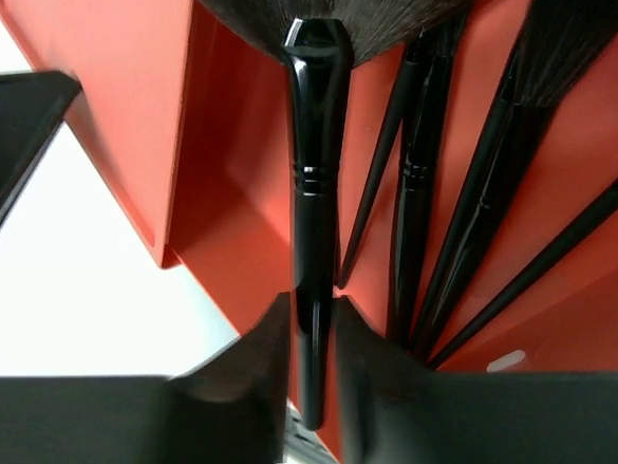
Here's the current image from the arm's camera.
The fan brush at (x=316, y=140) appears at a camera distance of 9.6 cm.
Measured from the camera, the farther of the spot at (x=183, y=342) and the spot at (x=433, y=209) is the spot at (x=183, y=342).
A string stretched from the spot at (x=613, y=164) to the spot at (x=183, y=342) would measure 55.9 cm.
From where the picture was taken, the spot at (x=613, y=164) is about 11.1 cm away.
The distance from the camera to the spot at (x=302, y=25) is 8.5 cm.
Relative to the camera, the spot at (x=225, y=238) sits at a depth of 22.0 cm.
